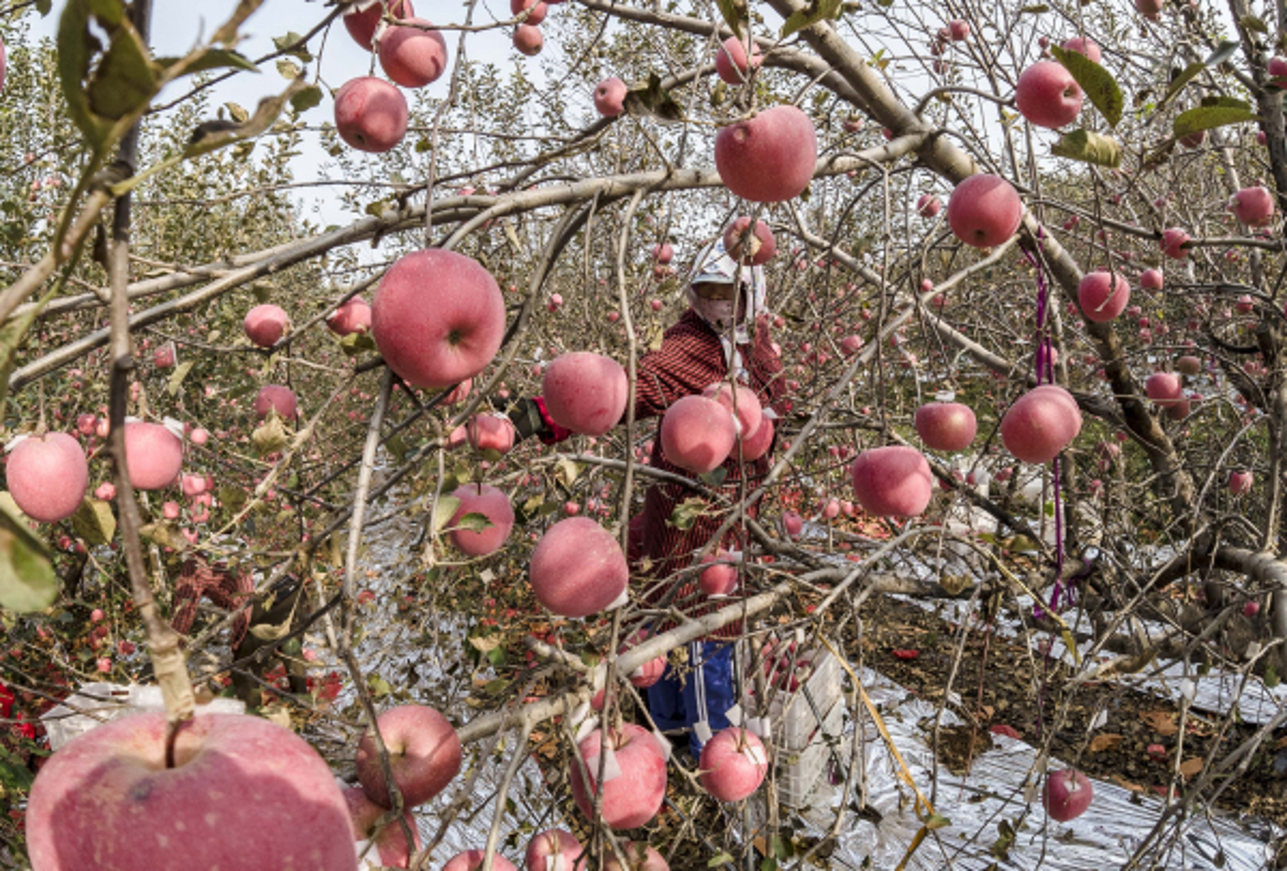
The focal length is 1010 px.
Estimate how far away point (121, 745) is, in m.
0.714
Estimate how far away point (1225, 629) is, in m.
1.860
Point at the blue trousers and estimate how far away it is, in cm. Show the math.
Position in the image: (685, 694)
Edges: (668, 730), (732, 642)
Size in pixels = √((732 - 668)² + (730 - 642)²) = 109 px
Physical size ≈ 29.4 cm
Distance from the camera = focal length × physical size / size in pixels = 1010 × 29.4 / 109 = 272.4 cm
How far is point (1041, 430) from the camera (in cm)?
140.4
